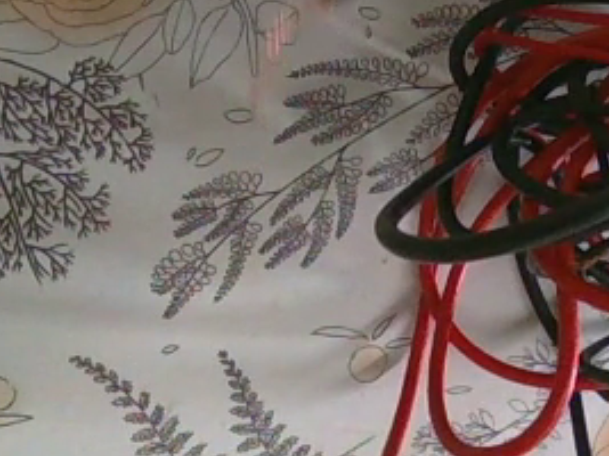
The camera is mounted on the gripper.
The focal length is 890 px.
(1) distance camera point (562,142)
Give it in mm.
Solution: Approximately 154 mm.
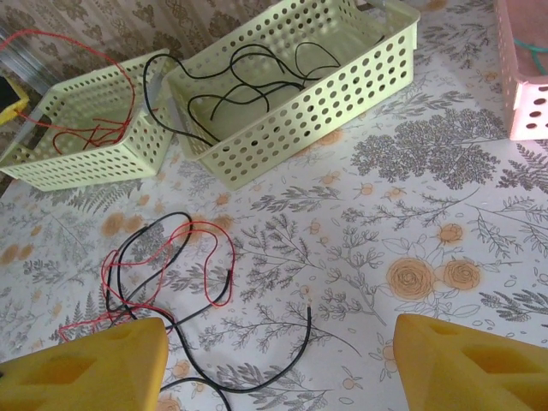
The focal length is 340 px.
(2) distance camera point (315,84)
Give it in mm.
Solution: Approximately 349 mm.
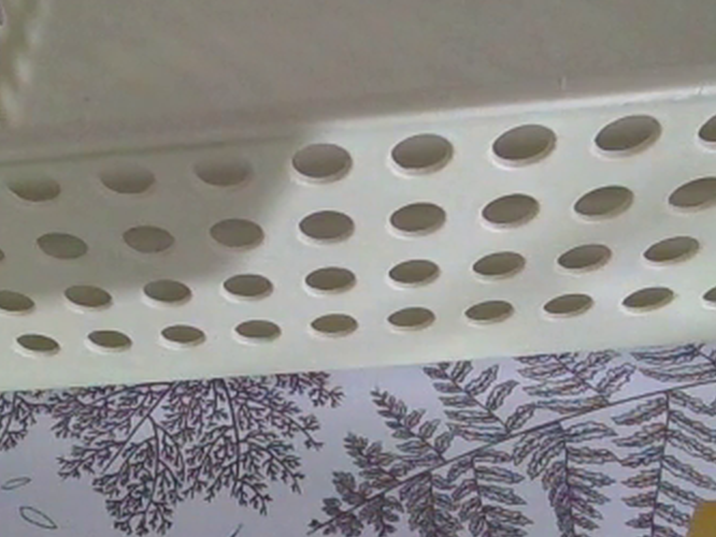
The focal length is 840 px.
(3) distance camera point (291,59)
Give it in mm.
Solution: Approximately 242 mm.
